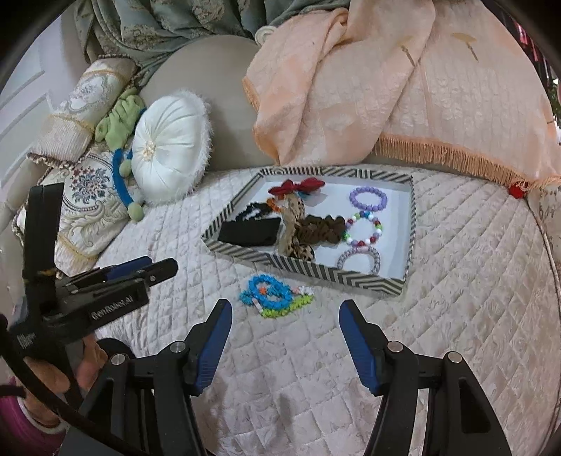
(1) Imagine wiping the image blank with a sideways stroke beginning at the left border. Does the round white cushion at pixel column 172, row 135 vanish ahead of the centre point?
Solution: yes
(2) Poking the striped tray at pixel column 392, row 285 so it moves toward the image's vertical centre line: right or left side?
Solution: right
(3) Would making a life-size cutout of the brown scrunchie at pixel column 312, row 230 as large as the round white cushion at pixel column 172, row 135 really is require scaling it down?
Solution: no
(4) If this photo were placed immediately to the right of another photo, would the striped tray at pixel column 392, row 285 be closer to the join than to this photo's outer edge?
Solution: no
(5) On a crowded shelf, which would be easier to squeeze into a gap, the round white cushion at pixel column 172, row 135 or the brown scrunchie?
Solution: the brown scrunchie
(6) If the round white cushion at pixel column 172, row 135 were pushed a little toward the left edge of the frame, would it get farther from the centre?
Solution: yes
